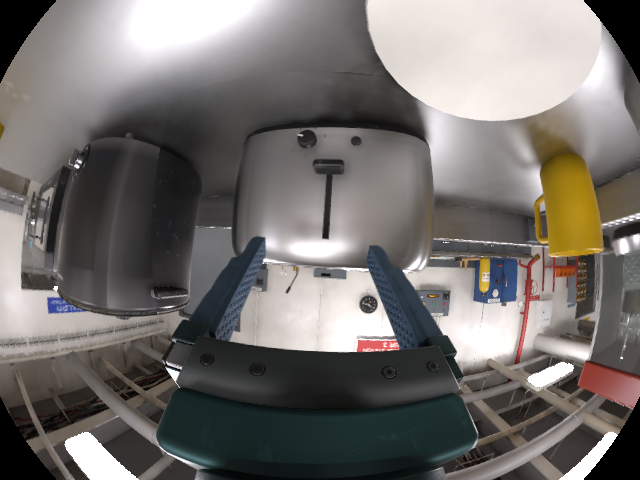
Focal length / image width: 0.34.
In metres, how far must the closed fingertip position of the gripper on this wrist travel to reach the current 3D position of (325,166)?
0.098

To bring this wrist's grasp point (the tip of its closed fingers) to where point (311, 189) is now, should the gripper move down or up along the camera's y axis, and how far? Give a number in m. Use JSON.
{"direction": "up", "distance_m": 0.066}

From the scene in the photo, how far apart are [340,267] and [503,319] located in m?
3.614

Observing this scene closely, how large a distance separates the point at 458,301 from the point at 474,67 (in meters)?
3.046

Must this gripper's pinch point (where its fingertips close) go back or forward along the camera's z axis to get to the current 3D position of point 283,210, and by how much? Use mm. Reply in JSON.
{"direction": "forward", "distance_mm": 73}

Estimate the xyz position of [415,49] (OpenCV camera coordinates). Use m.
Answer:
(0.082, -0.163, 0.119)

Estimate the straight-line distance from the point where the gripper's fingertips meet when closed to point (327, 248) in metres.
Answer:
0.066

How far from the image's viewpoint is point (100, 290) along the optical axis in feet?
0.650

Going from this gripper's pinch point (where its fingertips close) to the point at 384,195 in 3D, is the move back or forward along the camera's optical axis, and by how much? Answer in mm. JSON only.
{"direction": "forward", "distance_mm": 62}

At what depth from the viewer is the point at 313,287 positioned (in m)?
2.674

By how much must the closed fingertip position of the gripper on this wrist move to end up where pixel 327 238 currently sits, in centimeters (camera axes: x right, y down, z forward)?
(1.0, -1.0, 5.9)

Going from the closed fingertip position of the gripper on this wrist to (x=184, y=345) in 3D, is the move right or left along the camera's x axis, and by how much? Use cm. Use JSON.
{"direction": "left", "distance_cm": 4.6}

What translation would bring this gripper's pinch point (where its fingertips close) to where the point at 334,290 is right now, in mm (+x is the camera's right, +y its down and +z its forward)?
(184, 625, 2470)

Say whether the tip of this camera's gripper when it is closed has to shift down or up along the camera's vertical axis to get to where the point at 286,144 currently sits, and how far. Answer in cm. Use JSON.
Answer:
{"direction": "up", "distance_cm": 12.9}

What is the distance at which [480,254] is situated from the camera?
1.839m

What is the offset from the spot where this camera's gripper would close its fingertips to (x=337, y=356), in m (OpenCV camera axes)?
(0.007, 0.026, -0.111)

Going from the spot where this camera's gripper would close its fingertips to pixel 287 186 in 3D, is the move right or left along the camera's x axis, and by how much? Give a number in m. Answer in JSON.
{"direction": "left", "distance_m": 0.036}

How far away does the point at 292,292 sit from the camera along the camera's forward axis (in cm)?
269.4

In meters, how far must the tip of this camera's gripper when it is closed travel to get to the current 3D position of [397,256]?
0.106

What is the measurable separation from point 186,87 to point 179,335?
0.268 m
